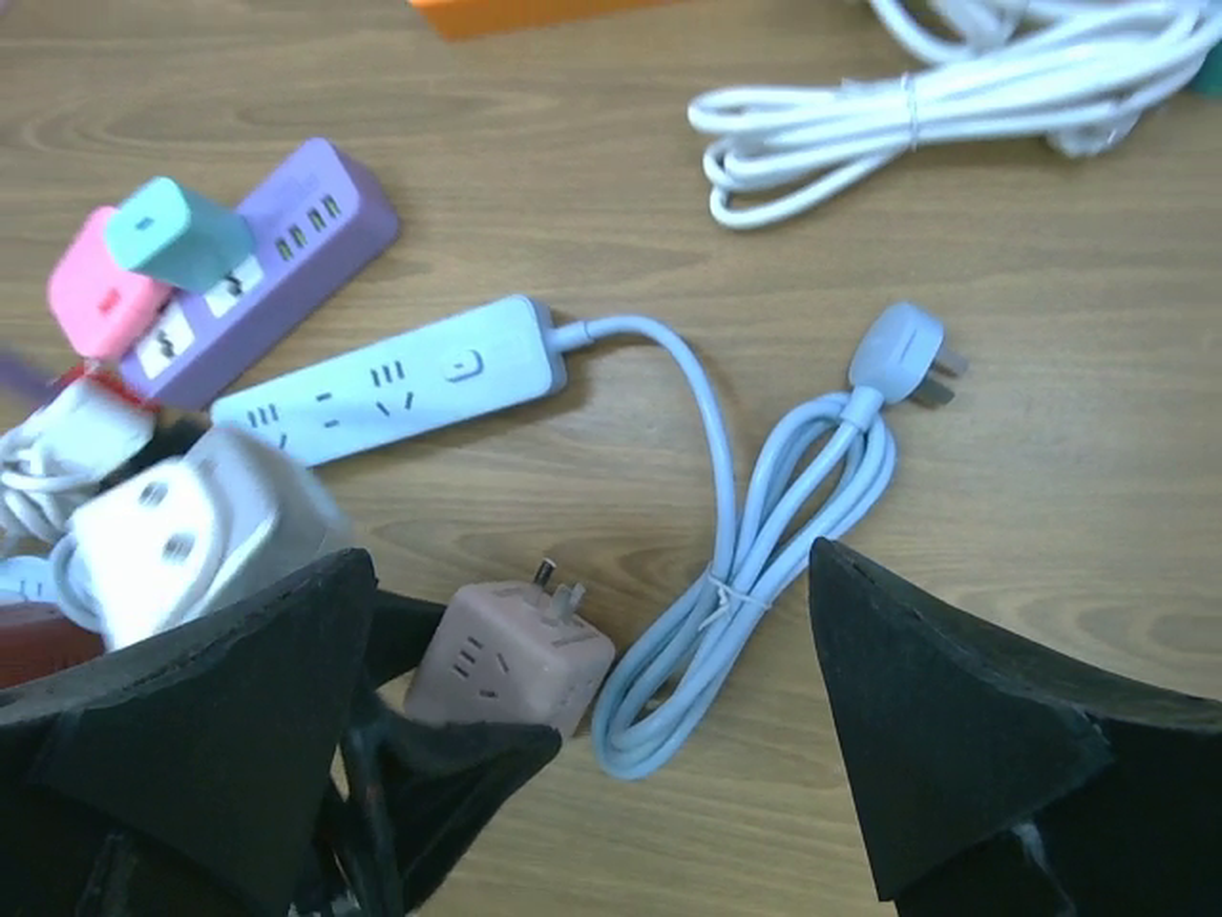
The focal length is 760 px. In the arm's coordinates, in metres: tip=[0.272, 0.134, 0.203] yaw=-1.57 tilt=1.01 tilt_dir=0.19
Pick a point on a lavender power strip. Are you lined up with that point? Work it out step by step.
Lavender power strip: pixel (319, 214)
Going straight down, the gripper lands at: (714, 553)
Gap right in the picture ≈ -0.177 m
Gap up in the picture ≈ 0.157 m
Picture right, in the arm's axes = (cos(yaw), sin(yaw)) = (cos(-1.57), sin(-1.57)) = (0.001, -1.000)
Picture up, in the arm's axes = (-sin(yaw), cos(yaw)) = (1.000, 0.001)
Move = gap right · picture right + gap up · picture up = -0.177 · (0.001, -1.000) + 0.157 · (1.000, 0.001) = (0.157, 0.177) m
Goal = tip + move = (0.272, 0.134) + (0.157, 0.177) = (0.429, 0.311) m
Length of the move = √(0.157² + 0.177²) = 0.237 m
Lined up (within 0.02 m)? 0.237 ≥ 0.02, so no
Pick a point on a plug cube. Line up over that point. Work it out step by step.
Plug cube: pixel (104, 304)
Going straight down, the gripper lands at: (714, 553)
Gap right in the picture ≈ -0.285 m
Gap up in the picture ≈ 0.121 m
Picture right, in the arm's axes = (cos(yaw), sin(yaw)) = (cos(-1.57), sin(-1.57)) = (0.001, -1.000)
Picture up, in the arm's axes = (-sin(yaw), cos(yaw)) = (1.000, 0.001)
Move = gap right · picture right + gap up · picture up = -0.285 · (0.001, -1.000) + 0.121 · (1.000, 0.001) = (0.121, 0.285) m
Goal = tip + move = (0.272, 0.134) + (0.121, 0.285) = (0.393, 0.419) m
Length of the move = √(0.121² + 0.285²) = 0.310 m
Lined up before moving (within 0.02 m)? 0.310 ≥ 0.02, so no
